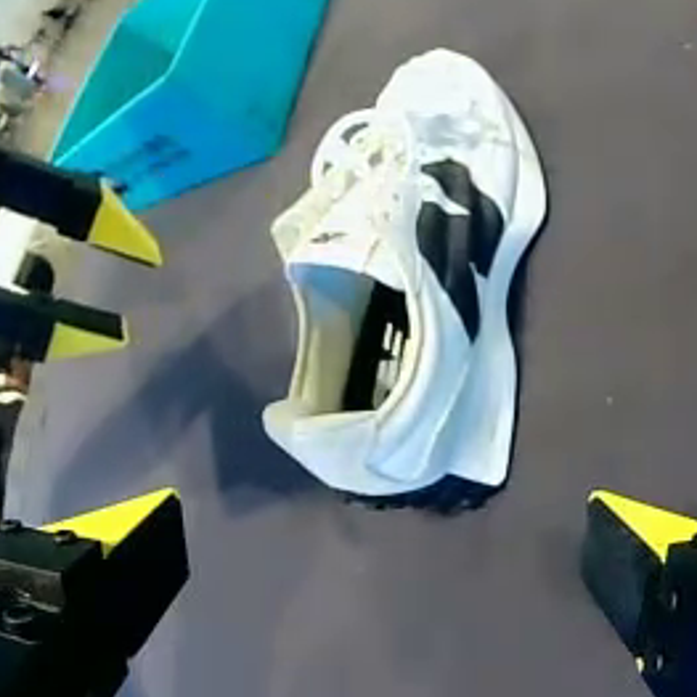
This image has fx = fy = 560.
Give an estimate of the distance between the teal box near (x=186, y=96) and the insole near (x=382, y=337). Use inches.
12 inches
Give me the depth of the insole. Use inches.
12 inches
9 inches wide hole, the shoe near (x=417, y=218) pass or not
Yep
Quick one: the teal box near (x=186, y=96) or the shoe near (x=417, y=218), which is farther out from the camera?
The teal box
